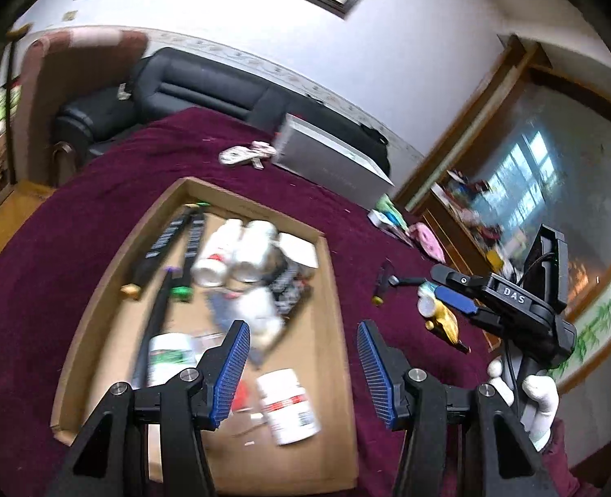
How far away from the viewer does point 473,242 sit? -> Maybe 111 cm.
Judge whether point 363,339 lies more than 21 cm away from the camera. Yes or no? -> No.
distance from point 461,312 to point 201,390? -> ~27 cm
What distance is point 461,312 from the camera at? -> Point 461,312 sits about 24 cm away.
